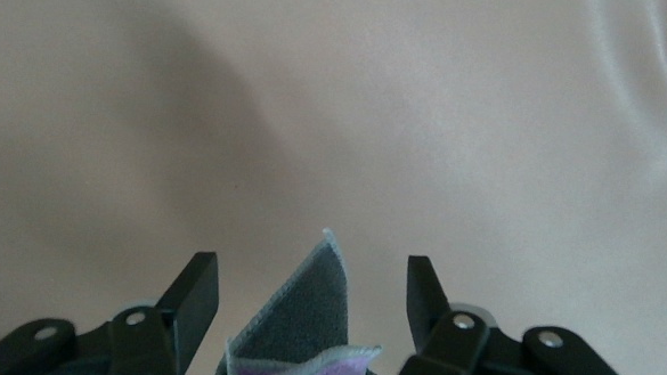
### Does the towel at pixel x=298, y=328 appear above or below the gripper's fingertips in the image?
The towel at pixel x=298, y=328 appears below the gripper's fingertips in the image.

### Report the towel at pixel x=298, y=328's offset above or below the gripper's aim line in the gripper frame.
Shift 2.7 cm down.

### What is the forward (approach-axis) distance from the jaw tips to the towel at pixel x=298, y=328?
1.9 cm along the approach axis.

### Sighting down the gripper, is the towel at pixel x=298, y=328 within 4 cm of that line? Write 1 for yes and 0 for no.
1

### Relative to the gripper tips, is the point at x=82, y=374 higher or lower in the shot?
The point at x=82, y=374 is lower in the shot.

